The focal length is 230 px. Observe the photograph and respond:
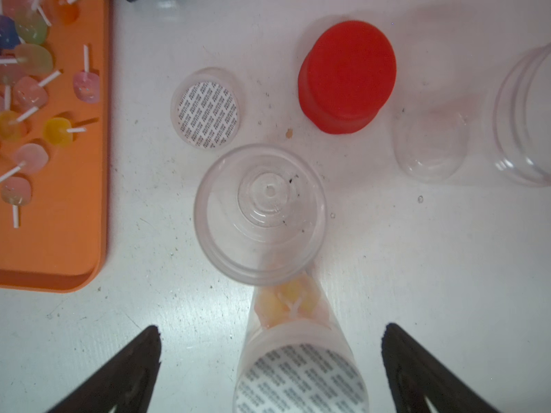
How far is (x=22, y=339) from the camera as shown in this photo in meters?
0.217

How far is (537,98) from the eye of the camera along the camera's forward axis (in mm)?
107

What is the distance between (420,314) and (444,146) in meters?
0.142

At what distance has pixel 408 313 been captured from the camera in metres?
0.214

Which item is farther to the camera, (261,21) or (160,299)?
(160,299)

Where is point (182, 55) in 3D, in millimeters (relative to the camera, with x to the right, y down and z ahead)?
(-78, -118, 193)

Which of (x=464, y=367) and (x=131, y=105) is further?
(x=464, y=367)

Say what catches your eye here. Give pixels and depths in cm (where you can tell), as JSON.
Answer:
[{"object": "smaller batch", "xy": [287, 300]}, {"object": "capped jar", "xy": [299, 376], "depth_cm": 9.1}]

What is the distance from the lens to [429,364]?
0.072m

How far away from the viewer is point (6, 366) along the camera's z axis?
0.220 metres

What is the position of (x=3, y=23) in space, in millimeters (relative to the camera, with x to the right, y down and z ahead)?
(-216, -136, 182)

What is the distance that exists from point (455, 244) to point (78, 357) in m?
0.364

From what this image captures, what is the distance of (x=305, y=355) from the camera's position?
0.089 m

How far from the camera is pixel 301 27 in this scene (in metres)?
0.191

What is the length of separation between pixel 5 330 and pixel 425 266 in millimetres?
396

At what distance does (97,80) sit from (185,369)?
0.825 feet

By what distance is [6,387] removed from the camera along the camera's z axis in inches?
8.74

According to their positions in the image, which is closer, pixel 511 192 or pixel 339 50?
pixel 339 50
